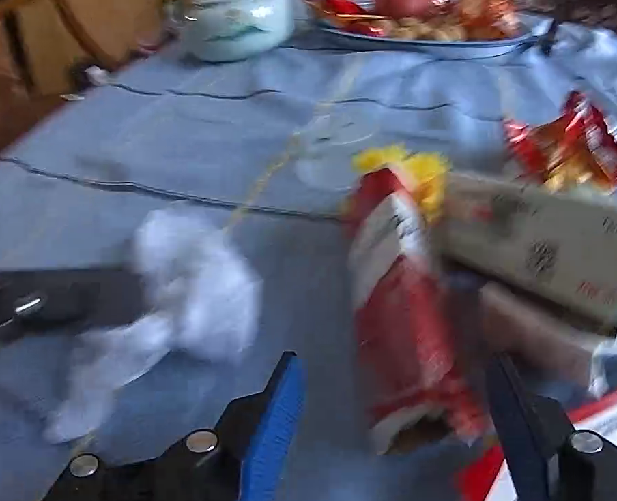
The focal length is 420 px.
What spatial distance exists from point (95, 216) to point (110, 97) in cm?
25.1

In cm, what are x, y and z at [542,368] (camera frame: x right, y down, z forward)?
(8.3, 4.3, 13.0)

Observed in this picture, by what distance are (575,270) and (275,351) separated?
4.80 inches

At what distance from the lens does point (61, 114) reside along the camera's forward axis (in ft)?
1.405

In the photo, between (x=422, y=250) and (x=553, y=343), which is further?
(x=422, y=250)

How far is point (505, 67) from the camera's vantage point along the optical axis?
1.333 ft

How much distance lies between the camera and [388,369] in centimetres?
13.0

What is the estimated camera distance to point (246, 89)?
39.4 cm

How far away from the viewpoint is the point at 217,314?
158 millimetres

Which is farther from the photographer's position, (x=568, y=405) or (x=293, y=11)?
(x=293, y=11)

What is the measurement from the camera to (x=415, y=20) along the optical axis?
46.8 centimetres

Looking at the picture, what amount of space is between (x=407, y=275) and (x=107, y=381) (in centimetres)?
13.6

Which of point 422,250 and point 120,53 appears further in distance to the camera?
point 120,53

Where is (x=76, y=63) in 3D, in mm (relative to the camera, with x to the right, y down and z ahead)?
(-1139, -854, 1615)

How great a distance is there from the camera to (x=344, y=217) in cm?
23.4

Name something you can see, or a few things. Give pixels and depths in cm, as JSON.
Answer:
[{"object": "wrap", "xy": [191, 296], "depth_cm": 15.9}, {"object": "red carton", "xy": [409, 310], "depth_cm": 13.3}]

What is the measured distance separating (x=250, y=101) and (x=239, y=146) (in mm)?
88

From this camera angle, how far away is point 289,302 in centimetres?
19.4
